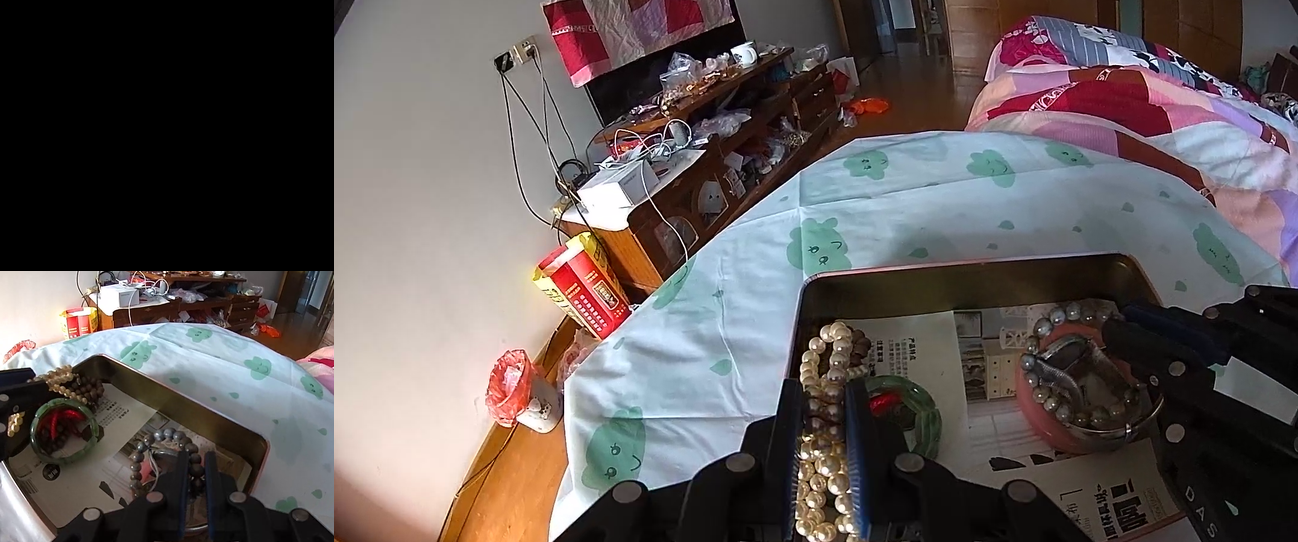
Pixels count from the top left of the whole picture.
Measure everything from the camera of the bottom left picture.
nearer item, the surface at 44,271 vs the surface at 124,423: The surface at 124,423.
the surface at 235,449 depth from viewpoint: 7 in.
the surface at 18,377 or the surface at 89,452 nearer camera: The surface at 18,377.
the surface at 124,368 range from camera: 8 in.
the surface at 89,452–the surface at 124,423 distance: 2 in.
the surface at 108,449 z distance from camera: 7 in.
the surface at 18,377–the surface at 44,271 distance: 52 in.
